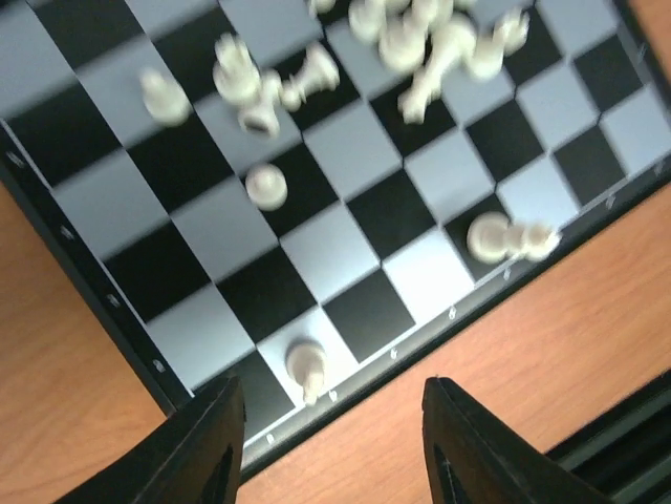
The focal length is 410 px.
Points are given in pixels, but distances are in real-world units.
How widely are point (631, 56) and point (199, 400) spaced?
0.238m

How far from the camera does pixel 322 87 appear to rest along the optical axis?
171mm

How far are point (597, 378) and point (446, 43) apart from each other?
0.184 m

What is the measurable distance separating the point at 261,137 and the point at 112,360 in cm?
11.6

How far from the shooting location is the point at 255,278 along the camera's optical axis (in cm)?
16.9

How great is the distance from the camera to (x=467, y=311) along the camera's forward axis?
184 millimetres

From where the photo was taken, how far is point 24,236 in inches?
6.73

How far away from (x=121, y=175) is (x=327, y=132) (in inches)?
3.34

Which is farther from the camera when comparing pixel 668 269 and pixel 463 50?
pixel 668 269

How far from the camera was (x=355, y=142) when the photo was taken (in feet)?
0.571

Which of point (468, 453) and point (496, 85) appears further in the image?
point (496, 85)

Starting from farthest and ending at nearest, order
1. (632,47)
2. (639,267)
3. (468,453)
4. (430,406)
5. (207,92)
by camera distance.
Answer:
(639,267), (632,47), (207,92), (430,406), (468,453)

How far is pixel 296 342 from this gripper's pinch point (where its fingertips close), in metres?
0.079

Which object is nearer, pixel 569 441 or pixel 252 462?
pixel 252 462

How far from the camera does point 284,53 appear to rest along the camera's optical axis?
16.9cm

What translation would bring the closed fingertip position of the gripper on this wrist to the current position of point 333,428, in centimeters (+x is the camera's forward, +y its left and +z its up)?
(9.7, 0.0, -4.8)

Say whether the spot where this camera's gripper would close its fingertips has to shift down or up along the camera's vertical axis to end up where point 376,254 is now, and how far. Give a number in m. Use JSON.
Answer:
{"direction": "up", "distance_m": 0.034}

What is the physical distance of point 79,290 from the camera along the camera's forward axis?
160 mm

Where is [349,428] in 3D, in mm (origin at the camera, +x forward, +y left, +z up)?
(194, -9, -83)

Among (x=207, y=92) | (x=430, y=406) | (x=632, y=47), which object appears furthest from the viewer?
(x=632, y=47)

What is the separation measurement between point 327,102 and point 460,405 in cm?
13.6

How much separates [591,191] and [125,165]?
207mm

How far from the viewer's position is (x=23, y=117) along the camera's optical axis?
15.6 centimetres

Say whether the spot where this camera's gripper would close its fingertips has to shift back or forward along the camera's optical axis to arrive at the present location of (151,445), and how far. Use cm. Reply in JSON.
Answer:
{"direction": "back", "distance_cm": 3.3}

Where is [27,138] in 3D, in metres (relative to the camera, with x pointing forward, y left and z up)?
(0.156, 0.117, 0.045)

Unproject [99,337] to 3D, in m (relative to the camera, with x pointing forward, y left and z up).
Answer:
(0.176, 0.101, -0.036)

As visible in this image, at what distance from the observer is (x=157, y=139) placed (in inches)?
6.41
